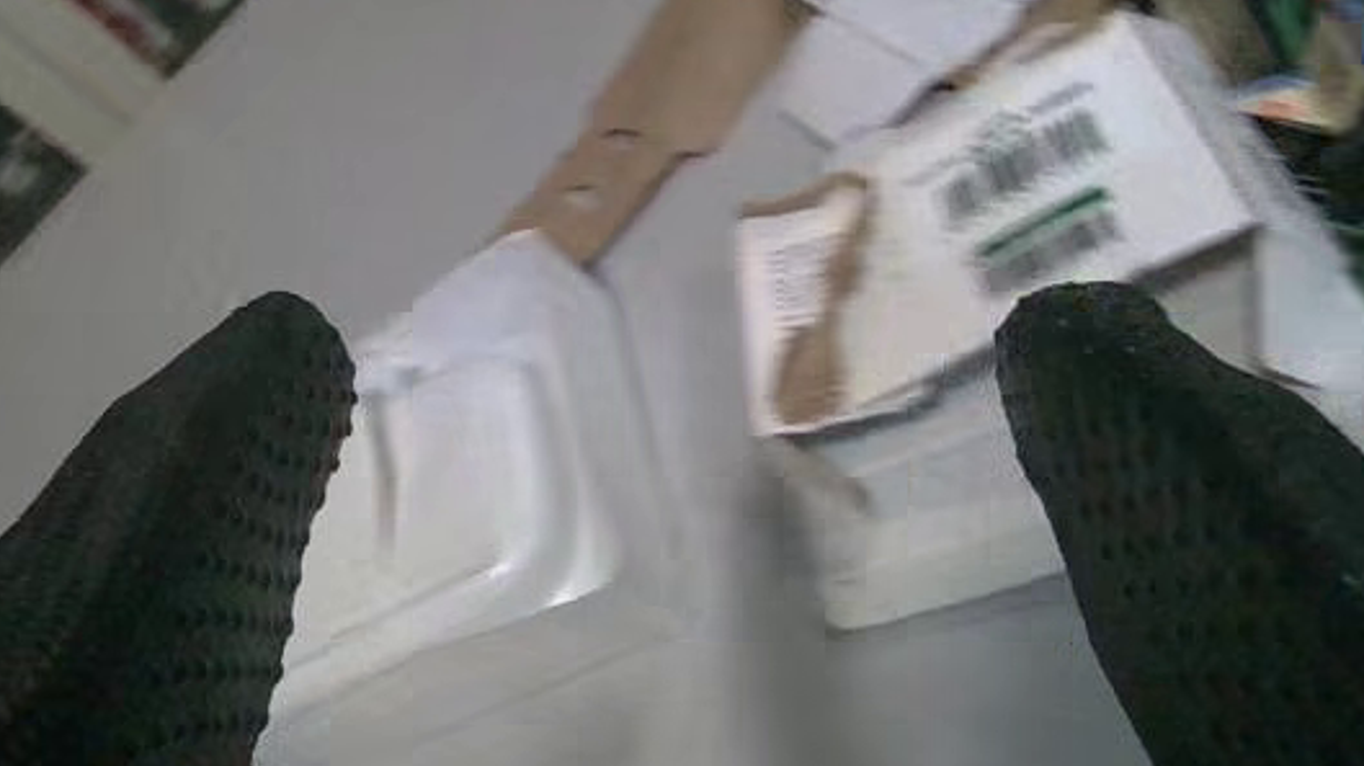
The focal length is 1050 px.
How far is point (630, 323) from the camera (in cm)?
28.4
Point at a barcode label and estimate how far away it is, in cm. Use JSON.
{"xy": [1004, 168], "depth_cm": 21.5}
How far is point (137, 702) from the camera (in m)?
0.064
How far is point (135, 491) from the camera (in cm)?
6.8
